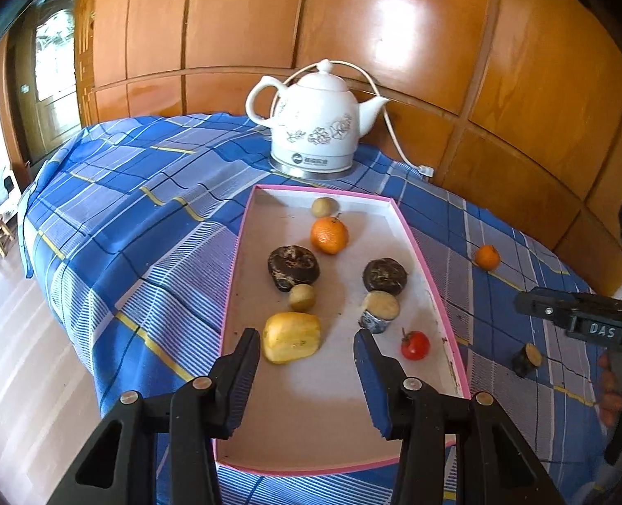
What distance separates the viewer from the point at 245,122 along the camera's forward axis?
591 mm

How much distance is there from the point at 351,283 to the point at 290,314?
90 millimetres

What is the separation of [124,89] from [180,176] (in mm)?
849

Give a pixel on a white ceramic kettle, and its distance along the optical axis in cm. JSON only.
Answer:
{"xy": [316, 121], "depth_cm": 34.2}

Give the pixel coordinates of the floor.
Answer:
(20, 352)

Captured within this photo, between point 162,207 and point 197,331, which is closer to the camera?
point 197,331

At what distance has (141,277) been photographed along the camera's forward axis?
22.1 centimetres

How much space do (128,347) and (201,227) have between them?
0.534ft

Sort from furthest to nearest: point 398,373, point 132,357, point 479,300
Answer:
point 479,300
point 132,357
point 398,373

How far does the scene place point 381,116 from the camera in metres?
0.48

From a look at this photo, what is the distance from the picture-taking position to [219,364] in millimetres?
83

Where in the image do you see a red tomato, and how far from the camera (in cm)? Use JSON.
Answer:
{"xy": [415, 346], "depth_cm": 18.5}

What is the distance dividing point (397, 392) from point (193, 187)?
1.137 feet

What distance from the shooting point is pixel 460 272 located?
0.990 feet

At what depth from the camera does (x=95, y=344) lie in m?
0.15

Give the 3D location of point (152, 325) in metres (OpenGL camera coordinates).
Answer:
(-0.130, -0.058, -0.173)

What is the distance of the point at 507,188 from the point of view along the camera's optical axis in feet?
1.42

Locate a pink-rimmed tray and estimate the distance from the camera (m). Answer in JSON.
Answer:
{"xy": [242, 245], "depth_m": 0.241}

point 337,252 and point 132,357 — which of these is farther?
point 337,252

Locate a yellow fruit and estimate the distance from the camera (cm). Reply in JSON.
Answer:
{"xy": [291, 337], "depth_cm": 17.5}

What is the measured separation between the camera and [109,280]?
0.19 m

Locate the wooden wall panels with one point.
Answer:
[431,43]

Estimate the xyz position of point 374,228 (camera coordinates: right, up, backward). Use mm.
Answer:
(82, 31, -323)
